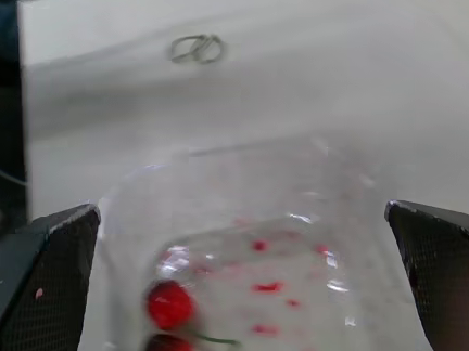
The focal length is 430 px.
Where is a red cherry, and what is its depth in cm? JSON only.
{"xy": [170, 307], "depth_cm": 25.0}
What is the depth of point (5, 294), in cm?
6.1
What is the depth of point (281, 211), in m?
0.289
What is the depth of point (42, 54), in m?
0.403
